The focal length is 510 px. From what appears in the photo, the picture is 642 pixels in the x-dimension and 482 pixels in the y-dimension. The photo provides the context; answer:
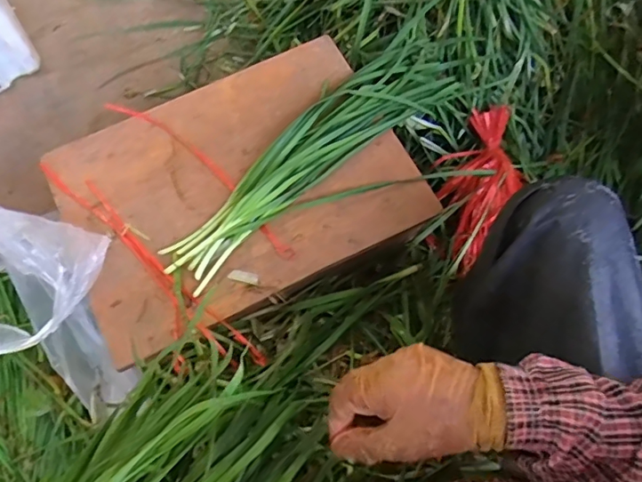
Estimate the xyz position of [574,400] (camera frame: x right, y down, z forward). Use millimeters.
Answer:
(176, 111, 354)

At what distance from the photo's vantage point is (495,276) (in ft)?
1.711

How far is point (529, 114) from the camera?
0.830 metres

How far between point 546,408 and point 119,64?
1.059 metres

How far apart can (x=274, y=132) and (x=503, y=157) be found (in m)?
0.365

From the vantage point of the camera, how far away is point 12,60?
38.99 inches

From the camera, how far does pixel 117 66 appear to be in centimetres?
108.6

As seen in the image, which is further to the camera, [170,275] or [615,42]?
[615,42]

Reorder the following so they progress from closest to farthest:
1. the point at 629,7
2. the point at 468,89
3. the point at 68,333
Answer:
the point at 68,333 → the point at 468,89 → the point at 629,7

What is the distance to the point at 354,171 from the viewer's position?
69.7 cm

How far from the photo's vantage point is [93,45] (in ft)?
3.596

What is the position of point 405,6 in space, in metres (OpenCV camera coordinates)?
(0.134, -0.373, 0.812)

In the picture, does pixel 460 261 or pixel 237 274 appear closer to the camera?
pixel 237 274

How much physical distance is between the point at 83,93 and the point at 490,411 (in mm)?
1033

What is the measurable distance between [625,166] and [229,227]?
0.737 metres

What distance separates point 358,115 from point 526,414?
449mm

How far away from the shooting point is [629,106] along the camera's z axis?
0.912 m

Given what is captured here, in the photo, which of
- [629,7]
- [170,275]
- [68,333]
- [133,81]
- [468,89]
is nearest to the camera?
[170,275]

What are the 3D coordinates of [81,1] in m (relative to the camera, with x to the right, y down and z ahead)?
(-0.522, -0.522, 1.110)

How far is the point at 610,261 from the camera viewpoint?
0.457 m

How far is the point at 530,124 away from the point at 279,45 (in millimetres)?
531

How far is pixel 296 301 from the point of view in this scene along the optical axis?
734mm
